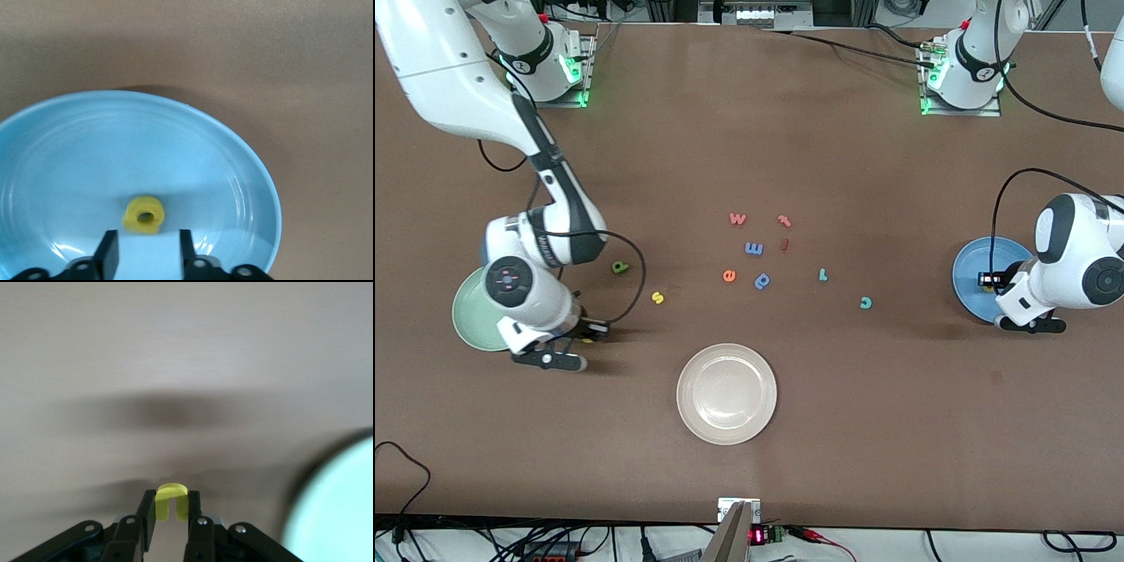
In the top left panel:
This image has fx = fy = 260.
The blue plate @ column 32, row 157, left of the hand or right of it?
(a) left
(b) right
a
